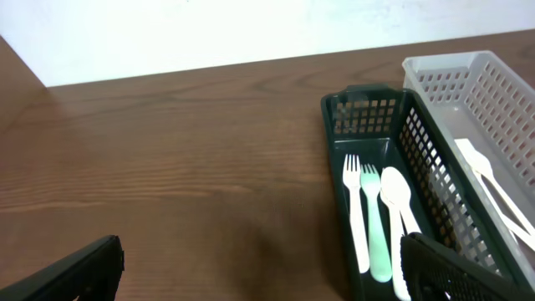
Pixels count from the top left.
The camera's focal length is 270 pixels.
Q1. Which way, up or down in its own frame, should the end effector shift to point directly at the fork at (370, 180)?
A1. down

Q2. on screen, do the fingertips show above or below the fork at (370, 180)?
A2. below

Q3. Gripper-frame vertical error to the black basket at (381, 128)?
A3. down: 7.6 cm

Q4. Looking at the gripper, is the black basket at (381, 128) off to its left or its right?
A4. right

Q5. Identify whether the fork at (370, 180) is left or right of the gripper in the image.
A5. right

